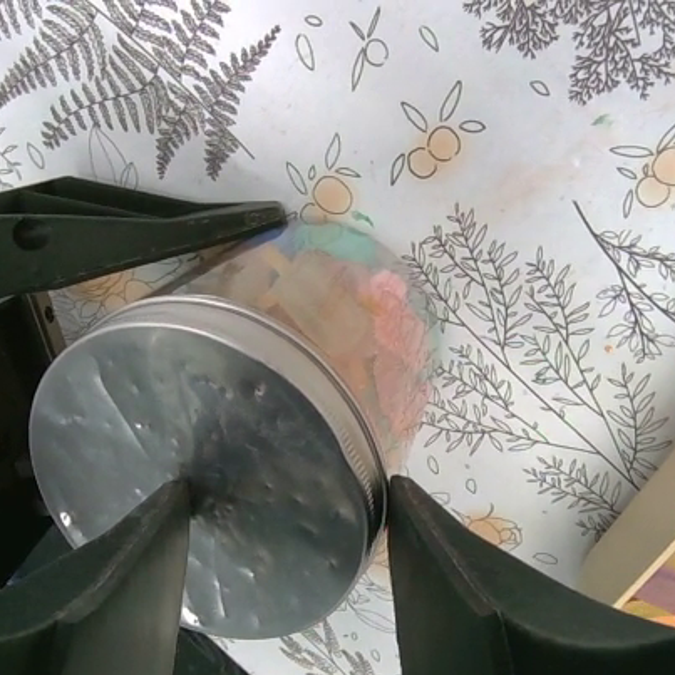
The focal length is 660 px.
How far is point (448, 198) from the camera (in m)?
0.196
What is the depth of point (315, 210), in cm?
21.1
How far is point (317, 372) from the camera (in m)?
0.135
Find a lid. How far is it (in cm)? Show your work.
Location: (196, 389)
Opposite edges: (62, 352), (362, 566)
Apparent span = sqrt((362 - 62)^2 + (566 - 352)^2) = 369 px
Real span: about 7.9 cm
Distance from the camera = focal length * real span / apparent span = 660 * 7.9 / 369 = 14.1 cm
